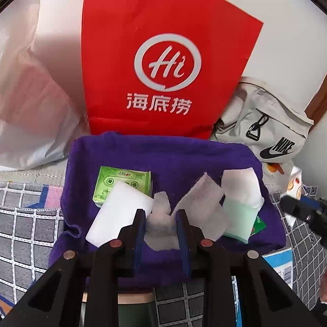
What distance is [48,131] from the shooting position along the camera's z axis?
17.3cm

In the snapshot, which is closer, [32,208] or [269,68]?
[32,208]

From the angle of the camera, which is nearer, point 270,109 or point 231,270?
point 231,270

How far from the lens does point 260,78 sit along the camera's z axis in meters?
0.308

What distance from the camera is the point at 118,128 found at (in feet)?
0.817

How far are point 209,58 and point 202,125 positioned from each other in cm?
12.3

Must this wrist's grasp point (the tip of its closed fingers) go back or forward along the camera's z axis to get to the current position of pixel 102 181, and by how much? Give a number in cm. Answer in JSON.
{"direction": "forward", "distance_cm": 6.4}

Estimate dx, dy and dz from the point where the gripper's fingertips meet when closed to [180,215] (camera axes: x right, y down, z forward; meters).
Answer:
(0.015, -0.007, -0.019)

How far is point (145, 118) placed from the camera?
0.238m

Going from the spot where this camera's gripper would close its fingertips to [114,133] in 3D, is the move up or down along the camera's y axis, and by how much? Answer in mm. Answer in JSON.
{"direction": "up", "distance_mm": 92}

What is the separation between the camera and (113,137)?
0.228 meters

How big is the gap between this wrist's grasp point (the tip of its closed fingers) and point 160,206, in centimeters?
0.9

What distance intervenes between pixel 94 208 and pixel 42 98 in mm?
168

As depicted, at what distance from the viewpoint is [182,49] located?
0.152 meters

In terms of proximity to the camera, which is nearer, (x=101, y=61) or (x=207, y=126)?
(x=101, y=61)

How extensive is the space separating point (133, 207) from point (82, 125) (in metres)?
0.191

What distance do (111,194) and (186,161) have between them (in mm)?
159

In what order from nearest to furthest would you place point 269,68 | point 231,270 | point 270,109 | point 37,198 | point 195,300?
point 231,270, point 195,300, point 37,198, point 270,109, point 269,68

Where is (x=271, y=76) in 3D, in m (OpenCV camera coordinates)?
(0.295, -0.246, 0.298)

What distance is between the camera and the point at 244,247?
0.194 metres

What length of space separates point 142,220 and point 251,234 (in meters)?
0.212

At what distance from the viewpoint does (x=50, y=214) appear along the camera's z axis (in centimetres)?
16.7

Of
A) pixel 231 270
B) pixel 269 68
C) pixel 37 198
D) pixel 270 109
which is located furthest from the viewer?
pixel 269 68

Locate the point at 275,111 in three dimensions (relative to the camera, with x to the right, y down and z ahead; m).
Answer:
(0.233, -0.113, 0.246)

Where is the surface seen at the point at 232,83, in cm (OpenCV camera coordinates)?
(10.5, -12.4, 19.7)

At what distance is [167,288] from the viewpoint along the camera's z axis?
15.0cm

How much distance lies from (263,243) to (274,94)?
10.98 inches
